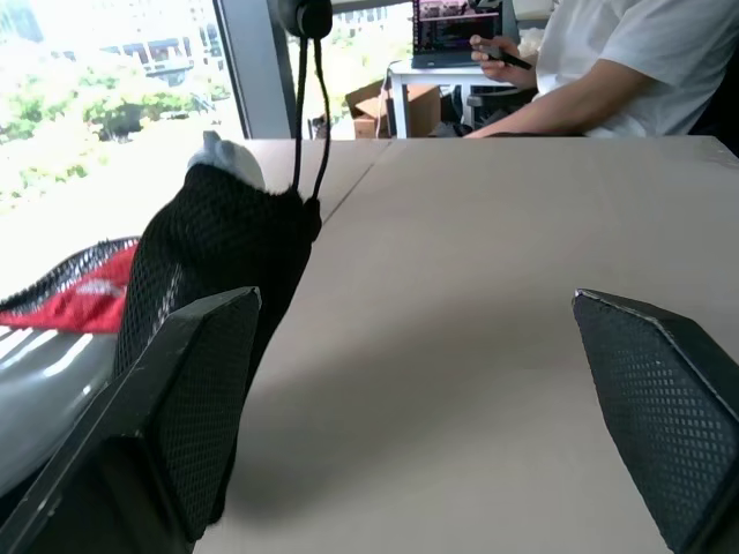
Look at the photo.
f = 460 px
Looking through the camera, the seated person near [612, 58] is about 72.8 centimeters away.
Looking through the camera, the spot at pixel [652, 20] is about 67.7 centimeters away.
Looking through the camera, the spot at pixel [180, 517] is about 6.6 centimeters away.
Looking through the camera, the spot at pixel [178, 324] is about 7.2 centimeters away.
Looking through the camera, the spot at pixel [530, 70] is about 88.1 centimeters away.
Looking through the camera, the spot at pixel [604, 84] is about 73.3 centimeters away.
